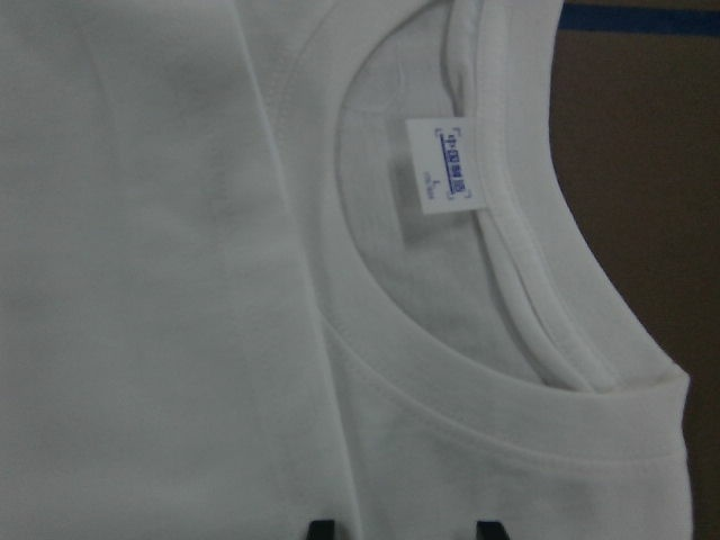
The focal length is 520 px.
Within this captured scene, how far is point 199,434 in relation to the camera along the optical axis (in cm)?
15.5

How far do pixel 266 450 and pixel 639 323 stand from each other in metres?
0.13

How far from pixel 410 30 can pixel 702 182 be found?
11.3 centimetres

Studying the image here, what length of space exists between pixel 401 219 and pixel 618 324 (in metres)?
0.08

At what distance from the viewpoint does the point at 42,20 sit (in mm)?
167

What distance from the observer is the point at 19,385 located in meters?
0.15

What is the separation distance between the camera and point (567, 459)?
16.1 centimetres

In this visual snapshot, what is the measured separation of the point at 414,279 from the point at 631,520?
10.0 centimetres

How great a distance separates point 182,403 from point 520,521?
4.26 inches

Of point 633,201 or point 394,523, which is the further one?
point 633,201

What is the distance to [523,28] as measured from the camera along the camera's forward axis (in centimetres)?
18.2

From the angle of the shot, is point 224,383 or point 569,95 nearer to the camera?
point 224,383

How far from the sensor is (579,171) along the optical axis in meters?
0.18

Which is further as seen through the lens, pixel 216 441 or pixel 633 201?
pixel 633 201

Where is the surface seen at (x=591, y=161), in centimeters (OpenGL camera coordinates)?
(7.8, 3.7, -17.7)

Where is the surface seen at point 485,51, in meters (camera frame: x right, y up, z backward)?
(0.043, 0.075, -0.179)

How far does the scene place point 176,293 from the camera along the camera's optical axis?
159 millimetres

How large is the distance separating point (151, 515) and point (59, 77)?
0.454 ft

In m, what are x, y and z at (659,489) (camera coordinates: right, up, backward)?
(0.093, -0.069, -0.162)

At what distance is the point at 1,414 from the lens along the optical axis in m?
0.15

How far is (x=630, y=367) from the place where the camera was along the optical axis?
6.61 inches
